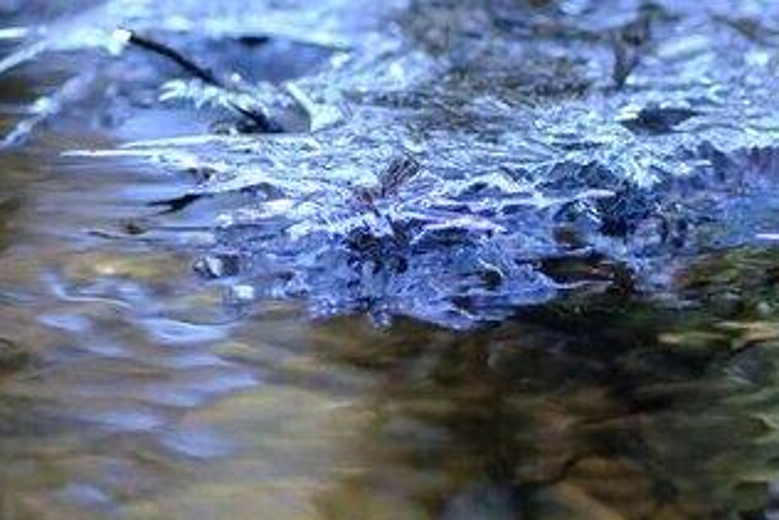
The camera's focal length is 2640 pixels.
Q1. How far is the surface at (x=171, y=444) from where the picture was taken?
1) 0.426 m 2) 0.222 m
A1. 1) 0.426 m

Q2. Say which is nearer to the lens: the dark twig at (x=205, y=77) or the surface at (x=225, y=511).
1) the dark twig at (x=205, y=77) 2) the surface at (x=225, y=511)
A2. 2) the surface at (x=225, y=511)

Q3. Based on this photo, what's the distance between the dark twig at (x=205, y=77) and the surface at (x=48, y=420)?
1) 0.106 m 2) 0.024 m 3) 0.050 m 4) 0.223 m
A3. 4) 0.223 m

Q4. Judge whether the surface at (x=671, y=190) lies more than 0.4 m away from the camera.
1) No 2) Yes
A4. 2) Yes

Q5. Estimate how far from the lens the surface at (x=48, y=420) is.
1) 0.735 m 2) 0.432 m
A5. 2) 0.432 m

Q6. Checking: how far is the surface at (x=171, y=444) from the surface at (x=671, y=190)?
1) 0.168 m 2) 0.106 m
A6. 1) 0.168 m

